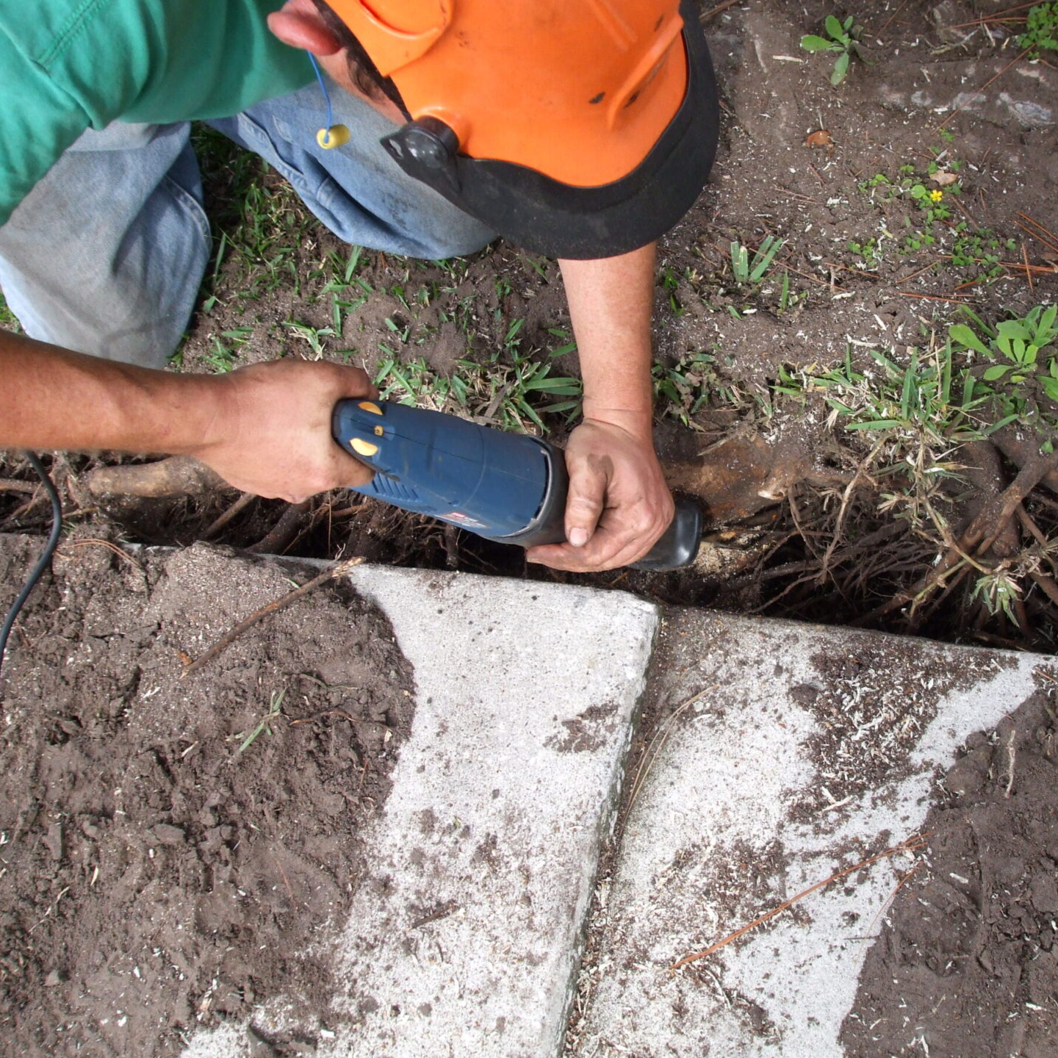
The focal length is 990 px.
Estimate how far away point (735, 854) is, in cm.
80.6
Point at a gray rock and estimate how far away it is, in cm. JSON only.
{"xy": [1051, 102], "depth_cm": 97.9}
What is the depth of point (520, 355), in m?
1.025
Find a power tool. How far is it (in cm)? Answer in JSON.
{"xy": [480, 477], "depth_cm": 76.5}
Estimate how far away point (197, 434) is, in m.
0.711
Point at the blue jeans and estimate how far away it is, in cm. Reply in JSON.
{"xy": [159, 229], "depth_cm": 101.2}
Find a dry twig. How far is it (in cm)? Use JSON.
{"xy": [797, 899], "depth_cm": 78.5}
